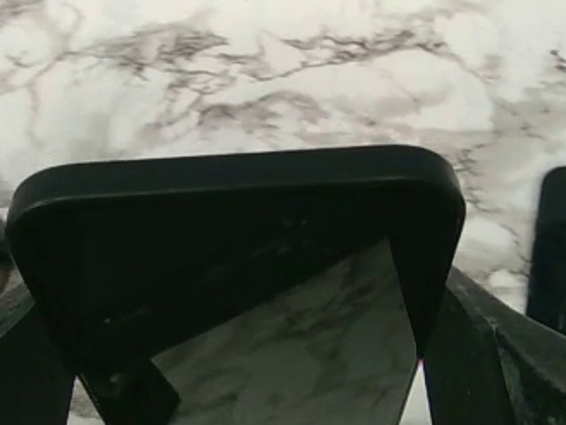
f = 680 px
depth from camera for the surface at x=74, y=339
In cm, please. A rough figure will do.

12cm

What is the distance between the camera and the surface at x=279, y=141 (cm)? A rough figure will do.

43cm

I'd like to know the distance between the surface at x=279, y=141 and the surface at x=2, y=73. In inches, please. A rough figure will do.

9in

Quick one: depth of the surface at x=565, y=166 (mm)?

369mm

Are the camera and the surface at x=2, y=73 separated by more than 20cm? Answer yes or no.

yes

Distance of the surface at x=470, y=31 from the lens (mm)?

399mm

